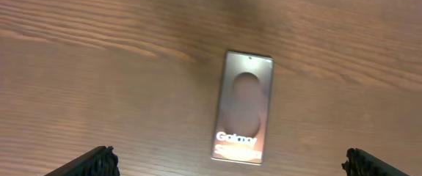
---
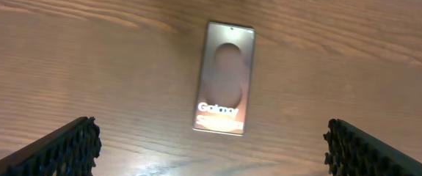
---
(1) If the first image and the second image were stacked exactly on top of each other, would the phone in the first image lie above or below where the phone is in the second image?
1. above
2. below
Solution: 2
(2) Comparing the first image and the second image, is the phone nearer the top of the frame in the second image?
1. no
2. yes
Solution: 2
